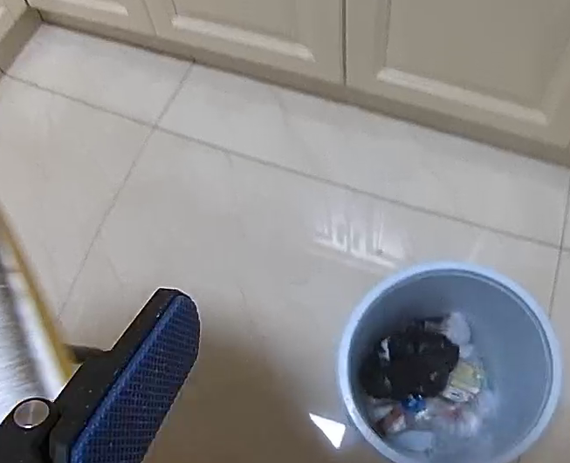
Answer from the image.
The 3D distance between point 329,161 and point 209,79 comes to 11.7 in.
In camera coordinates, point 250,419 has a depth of 31.9 in.
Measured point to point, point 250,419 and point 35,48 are 35.9 in apart.
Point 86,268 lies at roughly 36.9 in from the camera.
